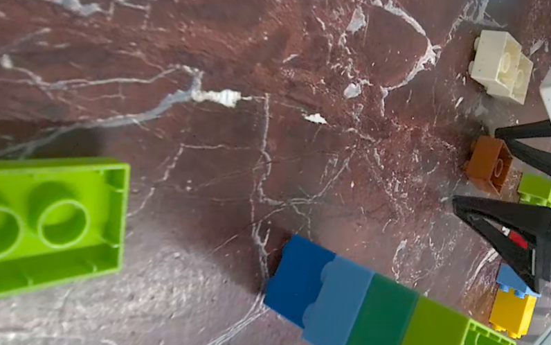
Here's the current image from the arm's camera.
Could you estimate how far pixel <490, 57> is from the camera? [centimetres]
29.1 cm
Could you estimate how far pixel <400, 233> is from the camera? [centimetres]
29.3 cm
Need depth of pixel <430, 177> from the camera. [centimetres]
30.3 cm
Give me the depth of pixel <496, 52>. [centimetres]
28.8 cm
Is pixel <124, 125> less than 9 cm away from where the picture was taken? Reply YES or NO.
NO
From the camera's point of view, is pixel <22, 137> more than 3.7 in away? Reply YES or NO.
YES
